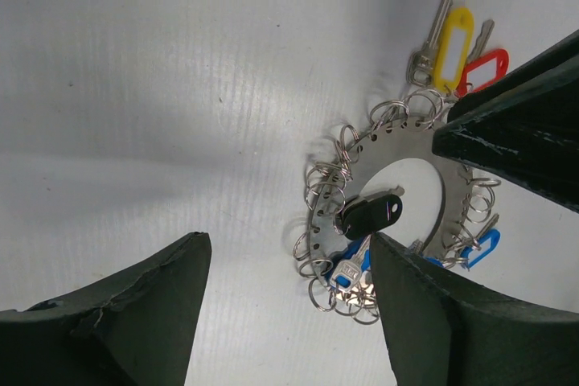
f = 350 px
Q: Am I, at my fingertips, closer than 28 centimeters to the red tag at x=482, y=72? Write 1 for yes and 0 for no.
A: 1
